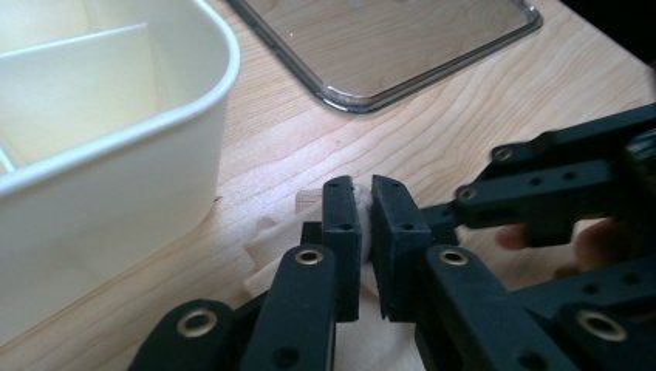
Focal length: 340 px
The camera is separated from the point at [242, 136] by 0.170 m.
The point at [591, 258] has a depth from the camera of 0.140 m.
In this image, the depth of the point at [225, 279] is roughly 0.133 m.
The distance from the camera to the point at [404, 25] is 0.268 m.
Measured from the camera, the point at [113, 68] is 0.124 m away.
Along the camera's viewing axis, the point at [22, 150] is 0.121 m out.
